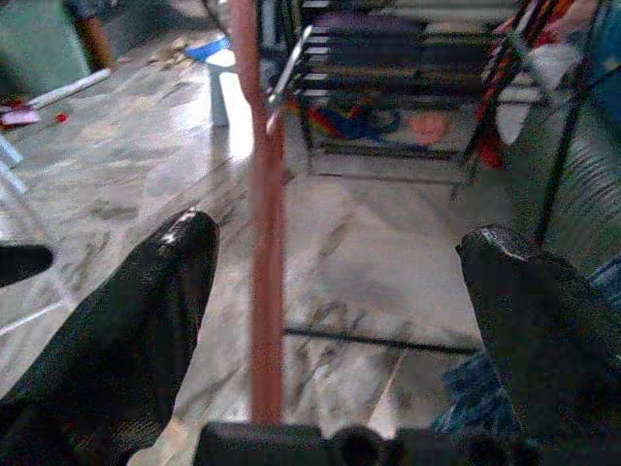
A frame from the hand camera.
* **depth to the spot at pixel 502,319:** 8.2 centimeters.
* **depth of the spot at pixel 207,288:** 9.4 centimeters.
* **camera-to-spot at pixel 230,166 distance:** 138.8 centimeters.
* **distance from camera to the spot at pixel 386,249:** 110.1 centimeters.
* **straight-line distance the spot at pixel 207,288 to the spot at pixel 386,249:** 103.4 centimeters.
